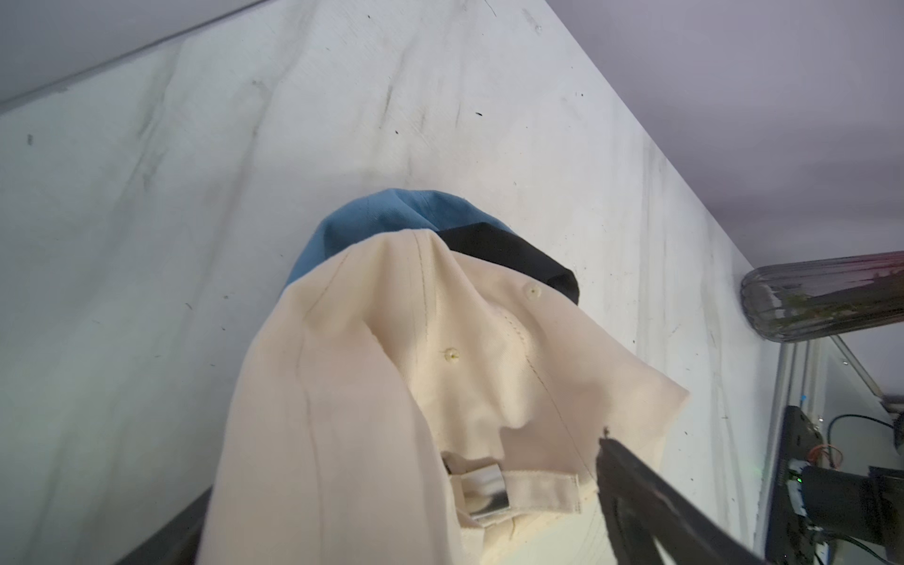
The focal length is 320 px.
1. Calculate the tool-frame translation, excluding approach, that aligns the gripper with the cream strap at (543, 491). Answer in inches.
Go 1.9 in right and 2.7 in down.
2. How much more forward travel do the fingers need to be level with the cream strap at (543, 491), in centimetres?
Close to 3.2 cm.
